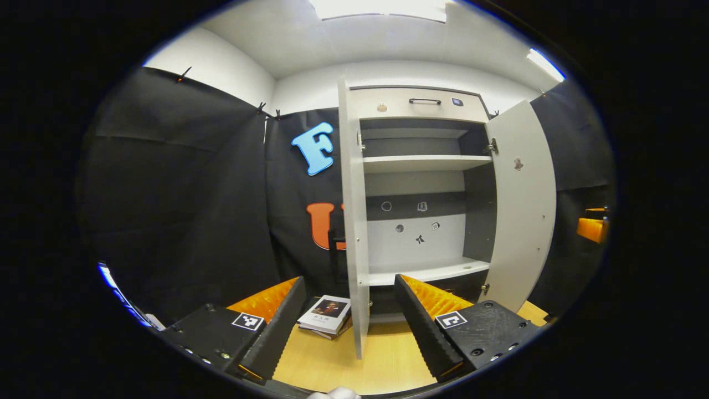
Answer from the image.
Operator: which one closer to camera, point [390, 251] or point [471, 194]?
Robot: point [471, 194]
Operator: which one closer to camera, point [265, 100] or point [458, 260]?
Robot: point [458, 260]
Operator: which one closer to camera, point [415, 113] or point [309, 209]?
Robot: point [415, 113]
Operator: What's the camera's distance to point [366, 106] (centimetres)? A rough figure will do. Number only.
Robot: 41
